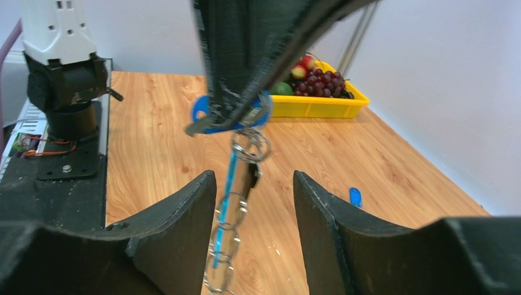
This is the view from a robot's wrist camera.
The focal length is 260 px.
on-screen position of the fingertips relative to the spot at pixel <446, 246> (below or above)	above
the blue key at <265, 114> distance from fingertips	0.039 metres
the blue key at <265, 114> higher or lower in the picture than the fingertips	higher
